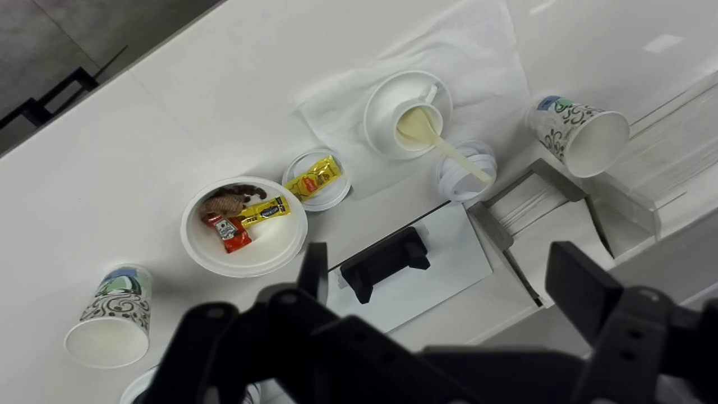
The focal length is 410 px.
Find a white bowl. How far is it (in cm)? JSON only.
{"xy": [269, 253], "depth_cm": 56.1}
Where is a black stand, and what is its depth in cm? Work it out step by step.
Position in the image: (383, 261)
Opposite edges: (349, 285), (423, 243)
Size in the image = √((423 − 349)² + (285 − 243)²) = 85 px
Real size ≈ 13.1 cm
Distance = focal length × real size / size in the image = 410 × 13.1 / 85 = 63.2 cm
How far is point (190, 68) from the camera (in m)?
0.448
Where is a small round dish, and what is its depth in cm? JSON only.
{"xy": [328, 193], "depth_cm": 56.2}
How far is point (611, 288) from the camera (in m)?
0.125
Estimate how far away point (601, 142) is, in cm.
50.4
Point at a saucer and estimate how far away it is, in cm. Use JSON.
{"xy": [387, 95], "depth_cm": 51.0}
